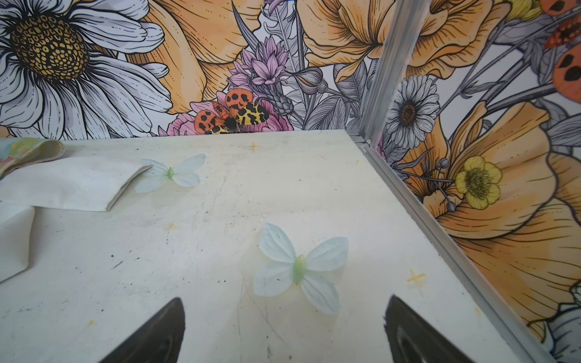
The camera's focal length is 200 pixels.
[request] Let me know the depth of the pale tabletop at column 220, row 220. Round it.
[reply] From the lens, the pale tabletop at column 220, row 220 is about 10 in away.
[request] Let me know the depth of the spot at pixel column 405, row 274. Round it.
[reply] From the lens, the spot at pixel column 405, row 274 is about 9 in away.
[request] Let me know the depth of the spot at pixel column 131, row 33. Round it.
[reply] From the lens, the spot at pixel column 131, row 33 is about 12 in away.
